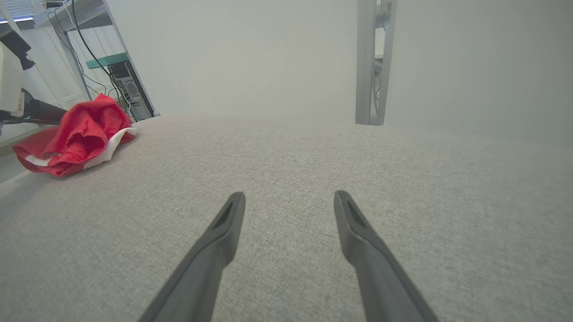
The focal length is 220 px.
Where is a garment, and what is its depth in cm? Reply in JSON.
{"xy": [74, 134], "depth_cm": 27.2}
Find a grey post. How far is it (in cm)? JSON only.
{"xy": [371, 62], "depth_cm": 49.5}
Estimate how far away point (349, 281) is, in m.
0.112
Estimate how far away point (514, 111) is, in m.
0.407
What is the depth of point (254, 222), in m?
0.157
